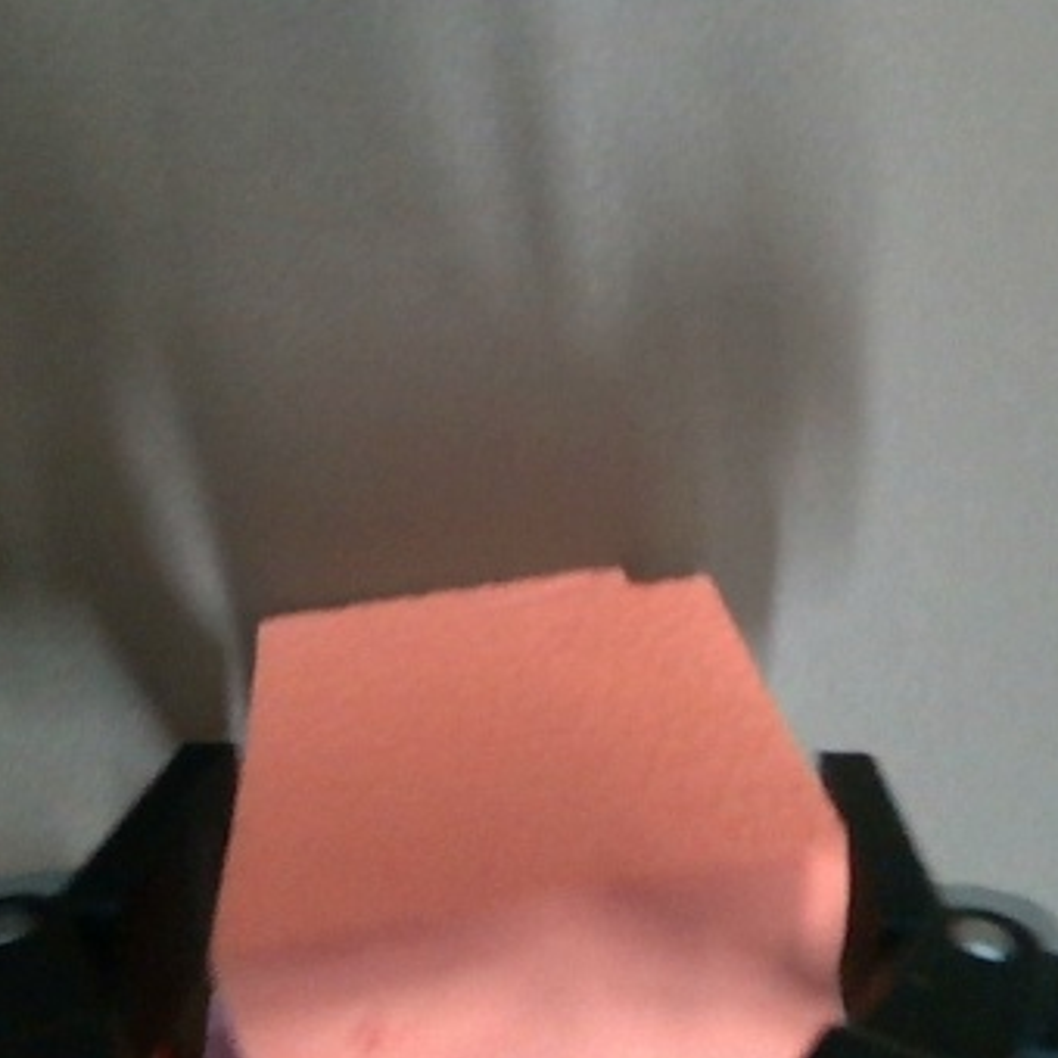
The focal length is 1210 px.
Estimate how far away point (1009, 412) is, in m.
0.166
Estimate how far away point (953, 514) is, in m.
0.170
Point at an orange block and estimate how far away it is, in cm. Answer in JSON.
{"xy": [536, 875], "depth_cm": 11.0}
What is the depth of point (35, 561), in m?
0.149
